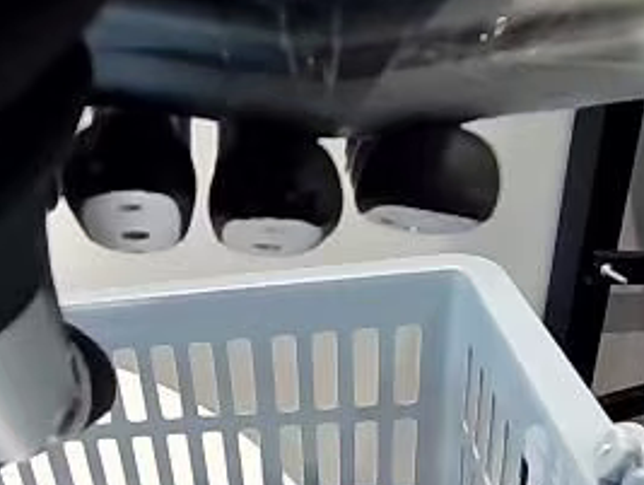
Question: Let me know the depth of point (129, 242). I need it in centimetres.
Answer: About 10.6 cm.

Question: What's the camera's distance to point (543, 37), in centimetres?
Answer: It's 8.4 cm away.

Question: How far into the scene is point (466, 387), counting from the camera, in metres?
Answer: Point (466, 387) sits about 0.274 m away.

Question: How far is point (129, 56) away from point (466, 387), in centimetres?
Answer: It comes to 21.6 cm.

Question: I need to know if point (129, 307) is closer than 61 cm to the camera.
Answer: Yes

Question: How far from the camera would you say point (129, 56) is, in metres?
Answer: About 0.083 m from the camera.

